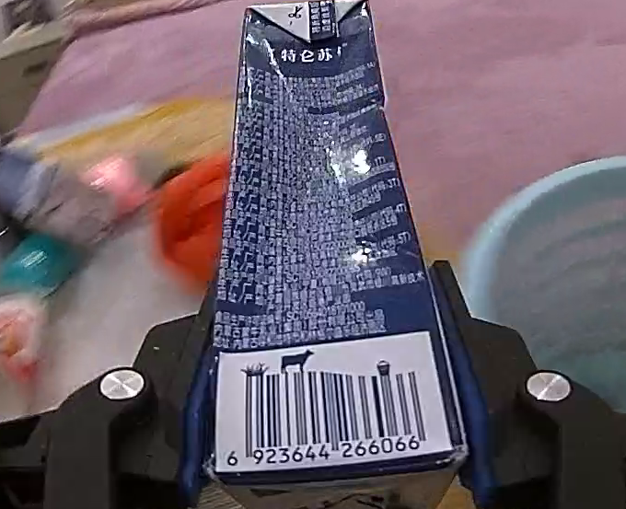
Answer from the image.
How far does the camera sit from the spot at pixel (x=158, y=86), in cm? Approximately 107.3 cm.
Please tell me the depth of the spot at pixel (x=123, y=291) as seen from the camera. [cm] About 33.7 cm from the camera.
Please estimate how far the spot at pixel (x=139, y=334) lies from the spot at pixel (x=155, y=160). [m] Approximately 0.173 m.
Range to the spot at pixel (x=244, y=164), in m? About 0.121 m.
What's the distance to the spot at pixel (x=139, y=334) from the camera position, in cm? About 30.8 cm from the camera.
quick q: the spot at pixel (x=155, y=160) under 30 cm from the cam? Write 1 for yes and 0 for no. 0
